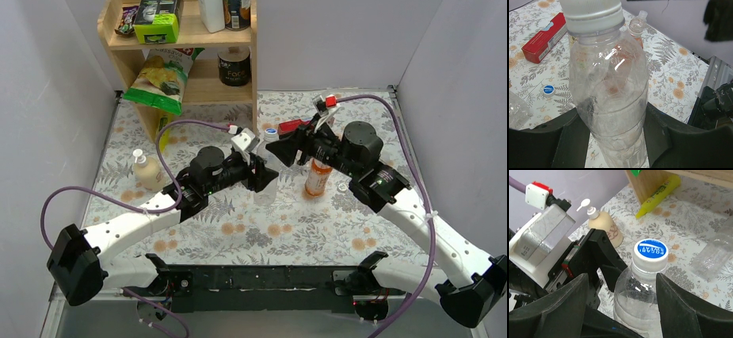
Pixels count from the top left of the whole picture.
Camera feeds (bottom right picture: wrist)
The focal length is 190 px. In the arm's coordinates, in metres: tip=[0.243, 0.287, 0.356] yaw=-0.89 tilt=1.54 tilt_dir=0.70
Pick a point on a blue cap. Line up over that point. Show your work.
Blue cap: at (651, 252)
Spot straight below the gripper: (636, 295)
Error right in the picture ≈ 0.025 m
Error up in the picture ≈ 0.020 m
Picture right, in the arm's axes = (cos(yaw), sin(yaw)) = (cos(-0.89), sin(-0.89)) = (0.629, -0.777)
Picture up, in the arm's axes = (-sin(yaw), cos(yaw)) = (0.777, 0.629)
Move = error right × picture right + error up × picture up = 0.025 × (0.629, -0.777) + 0.020 × (0.777, 0.629) = (0.031, -0.007) m
New position = tip + move = (0.243, 0.287) + (0.031, -0.007) = (0.274, 0.280) m
Distance to move = √(0.031² + (-0.007)²) = 0.032 m
Lined up before moving (within 0.02 m)? 0.032 ≥ 0.02, so no
